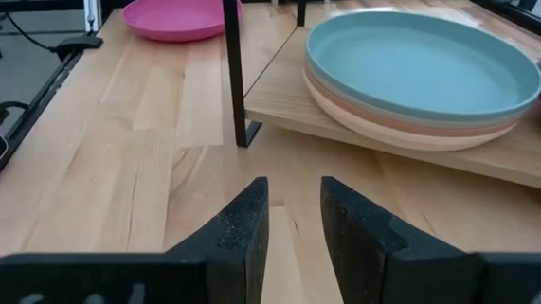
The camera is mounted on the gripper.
Distance from the fingertips to the wooden shelf board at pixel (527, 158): twenty centimetres.
The distance from the fingertips to the light blue plate at pixel (423, 66) is twenty-three centimetres.
